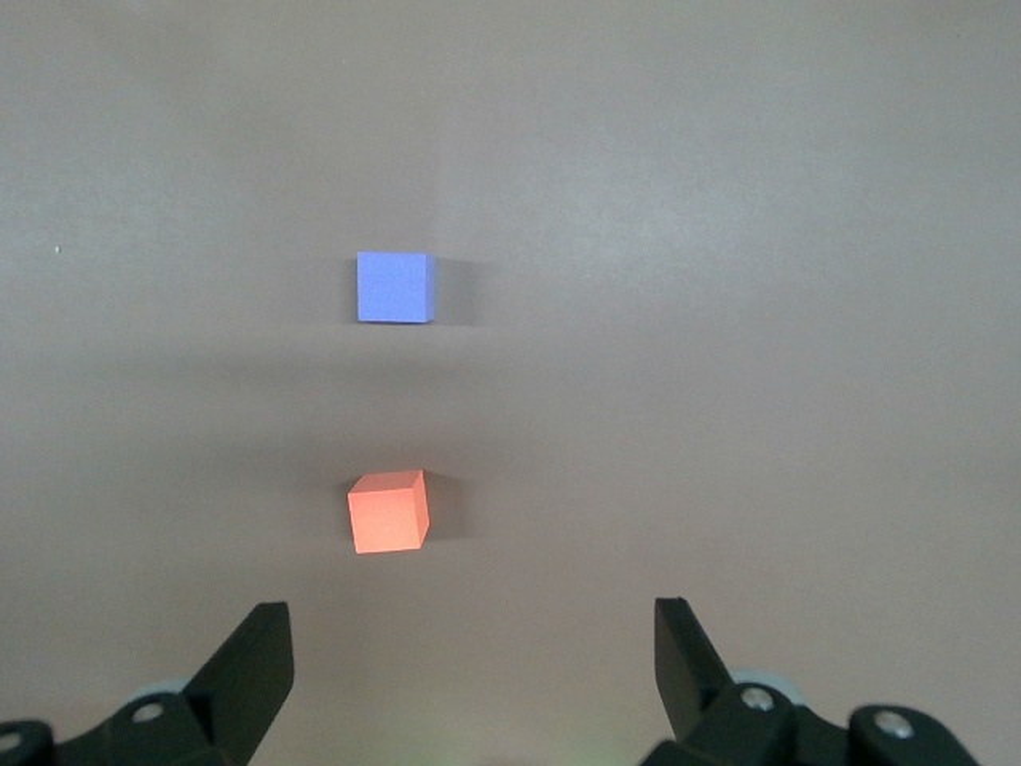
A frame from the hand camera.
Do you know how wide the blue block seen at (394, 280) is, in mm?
67 mm
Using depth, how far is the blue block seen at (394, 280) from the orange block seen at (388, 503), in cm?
20.6 cm
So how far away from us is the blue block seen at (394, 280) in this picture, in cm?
53.9 cm
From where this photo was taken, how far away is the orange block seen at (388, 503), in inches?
22.7 in
